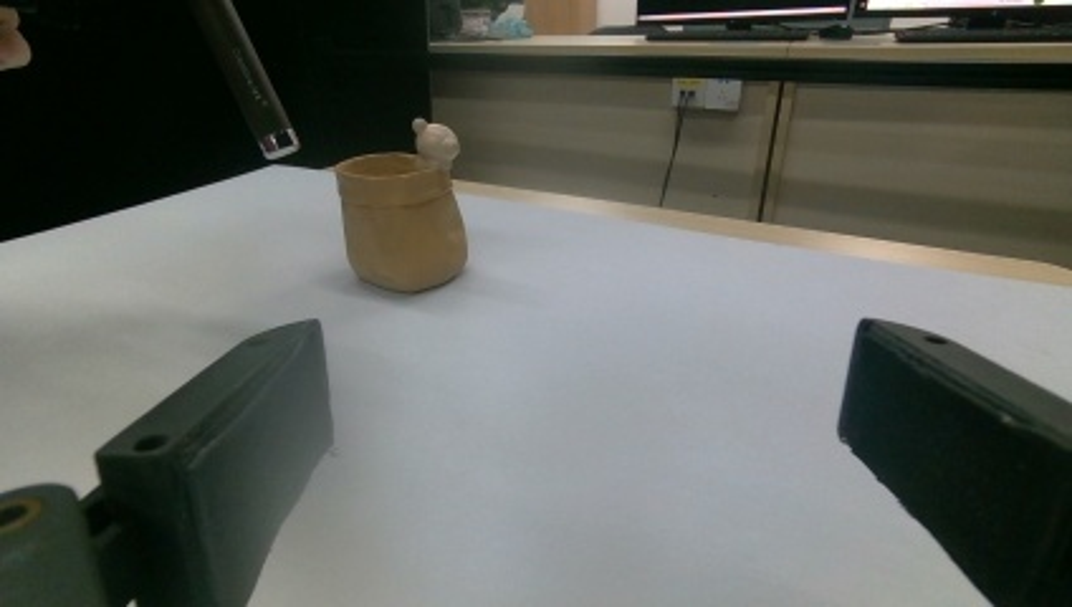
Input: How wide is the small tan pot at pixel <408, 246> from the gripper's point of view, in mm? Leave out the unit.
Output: 77
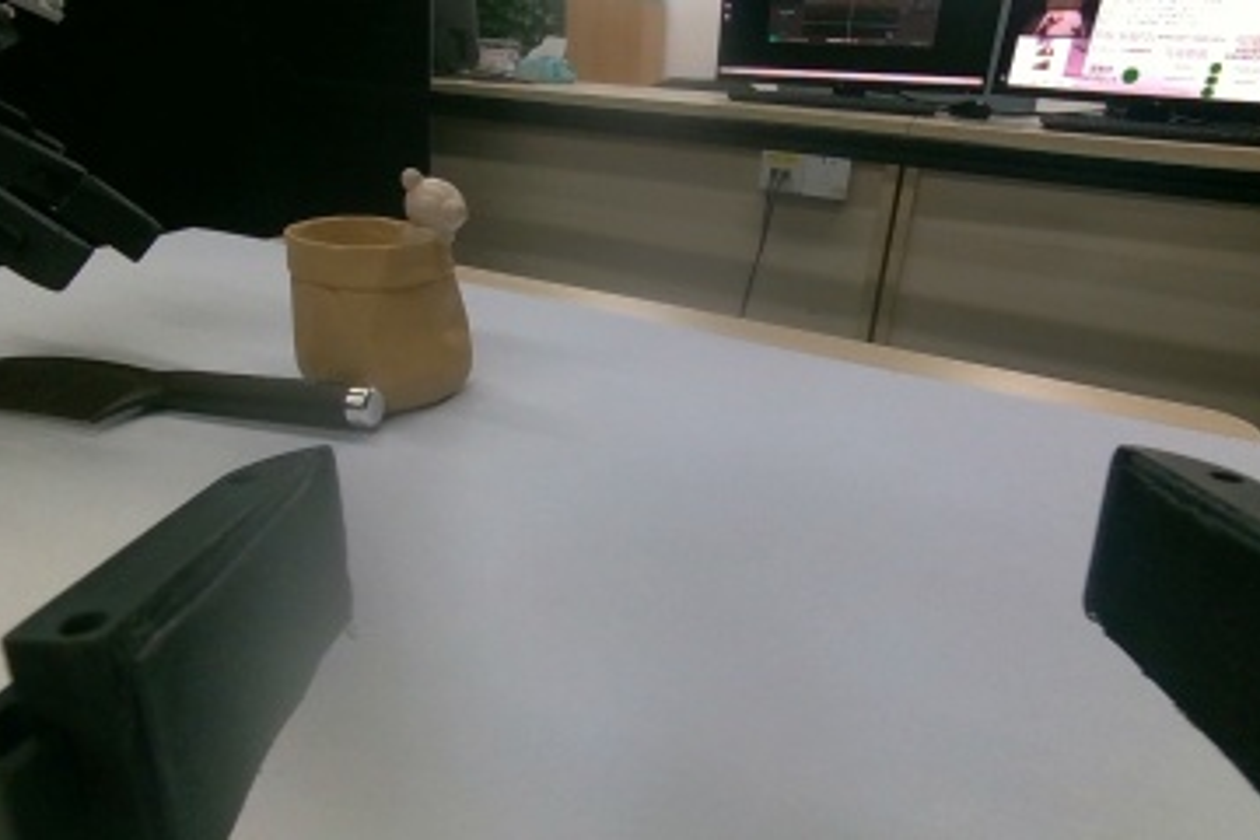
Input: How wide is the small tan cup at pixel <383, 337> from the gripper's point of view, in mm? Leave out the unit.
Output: 75
